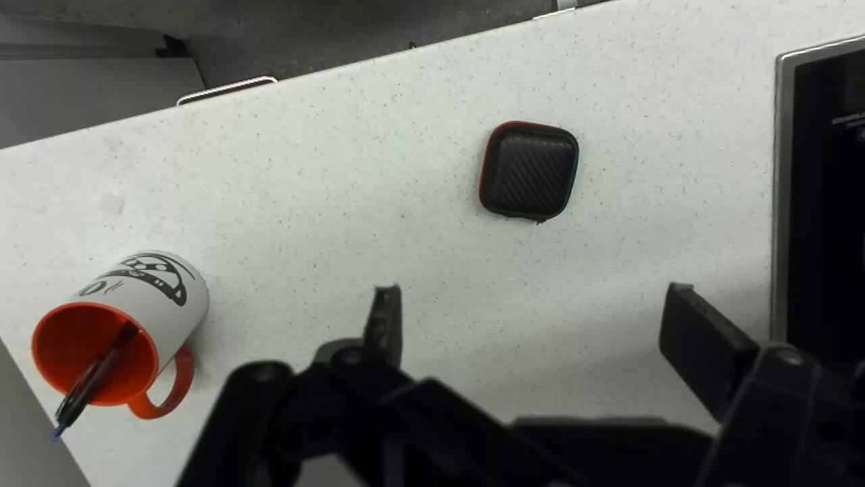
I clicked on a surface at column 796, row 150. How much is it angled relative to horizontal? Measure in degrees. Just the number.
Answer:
6
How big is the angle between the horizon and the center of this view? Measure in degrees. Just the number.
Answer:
70
